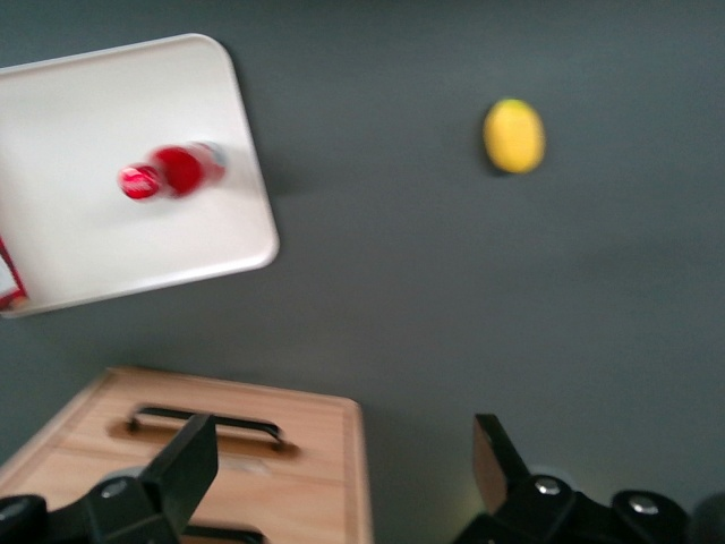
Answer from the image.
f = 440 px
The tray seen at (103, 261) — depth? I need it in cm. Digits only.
53.1
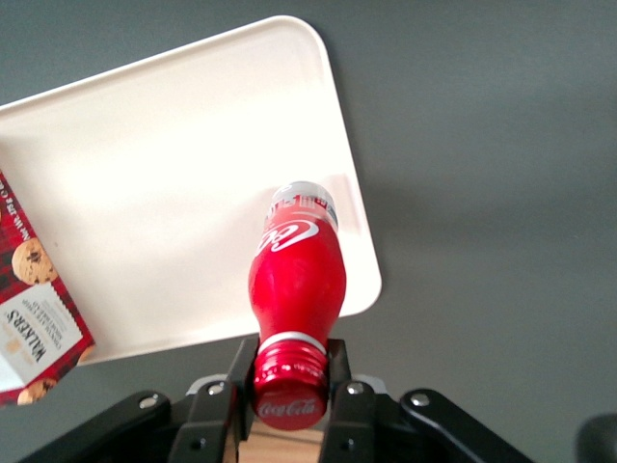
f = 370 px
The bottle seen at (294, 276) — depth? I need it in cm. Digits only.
15.4
